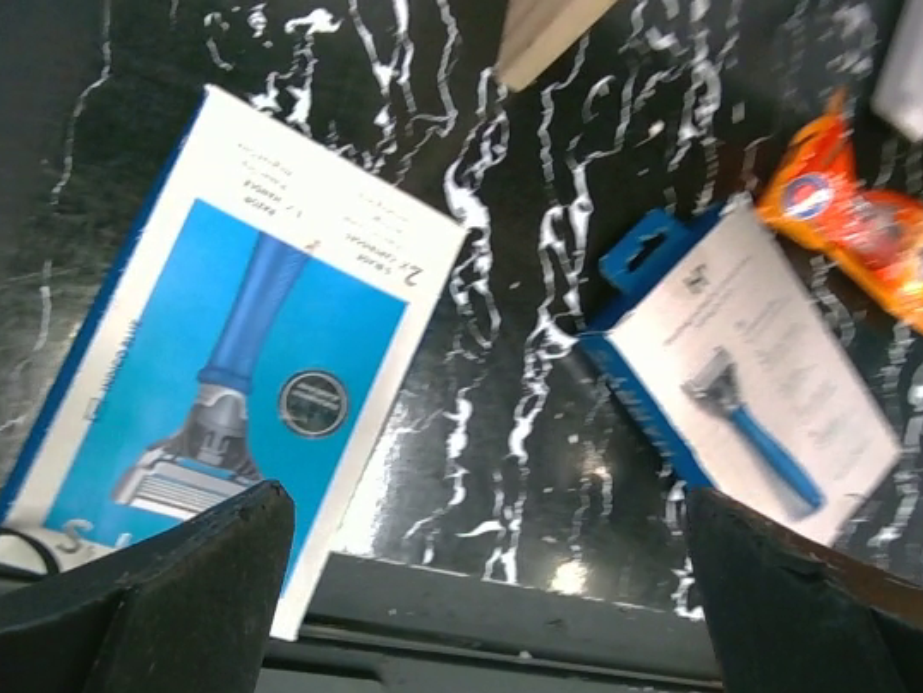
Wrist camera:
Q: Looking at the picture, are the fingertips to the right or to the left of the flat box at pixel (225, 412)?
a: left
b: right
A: b
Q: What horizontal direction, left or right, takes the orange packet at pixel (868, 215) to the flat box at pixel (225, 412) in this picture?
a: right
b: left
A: b
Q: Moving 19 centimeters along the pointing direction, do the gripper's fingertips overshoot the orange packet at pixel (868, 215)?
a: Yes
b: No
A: b
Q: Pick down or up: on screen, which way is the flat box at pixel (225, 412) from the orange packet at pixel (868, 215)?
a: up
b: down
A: b
